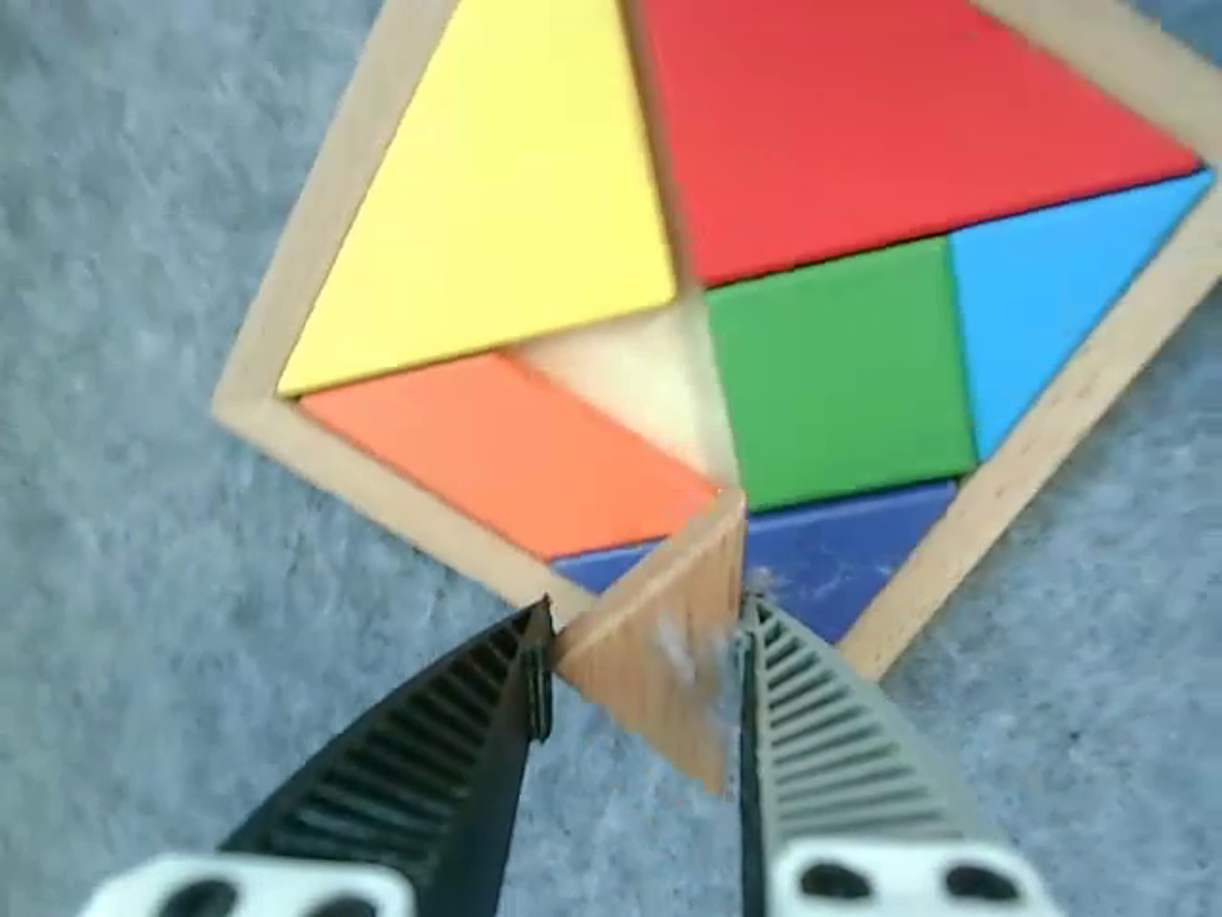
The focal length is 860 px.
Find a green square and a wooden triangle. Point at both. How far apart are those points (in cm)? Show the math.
Green square: pixel (837, 352), depth ≈ 13.0 cm
Wooden triangle: pixel (642, 654), depth ≈ 12.3 cm
Gap in the image plane ≈ 5.3 cm
Depth gap = 13.0 − 12.3 = 0.7 cm
Straight-line distance = √(gap in the image plane² + depth gap²) = √(5.3² + 0.7²) = 5.3 cm
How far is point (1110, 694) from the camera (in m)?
0.152
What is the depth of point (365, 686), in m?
0.176
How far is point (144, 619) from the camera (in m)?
0.179
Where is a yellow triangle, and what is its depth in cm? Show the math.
Position in the image: (506, 224)
Edge pixels: (422, 78), (484, 348)
Apparent size = √((484 − 422)² + (348 − 78)²) = 277 px
Actual size ≈ 4.0 cm
Depth = focal length × actual size / apparent size = 860 × 4.0 / 277 = 12.4 cm
